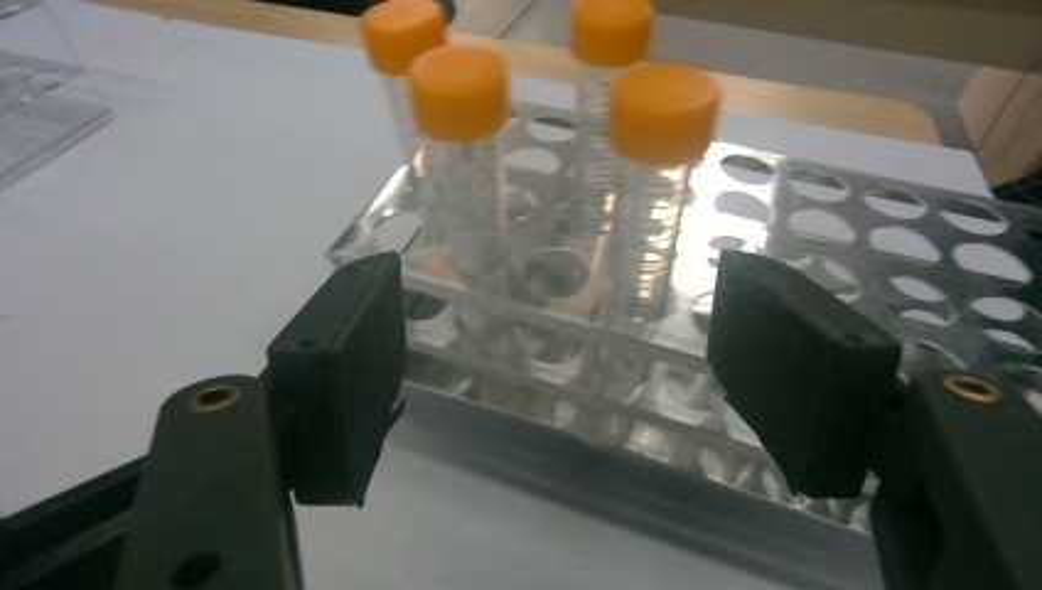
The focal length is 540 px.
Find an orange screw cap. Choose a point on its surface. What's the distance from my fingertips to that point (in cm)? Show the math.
Where the fingertips would meet: at (562, 326), depth ≈ 11.2 cm
Orange screw cap: at (458, 74), depth ≈ 10.5 cm
Forward = object depth − fingertip depth = 10.5 − 11.2 = -0.7 cm
Right of the fingertips ≈ -2.1 cm
Down from the fingertips ≈ -5.0 cm
Straight-line distance = √(forward² + right² + down²) = √((-0.7)² + (-2.1)² + (-5.0)²) = 5.5 cm
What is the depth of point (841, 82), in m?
1.855
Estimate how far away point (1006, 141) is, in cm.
133.5
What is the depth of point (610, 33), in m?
0.131
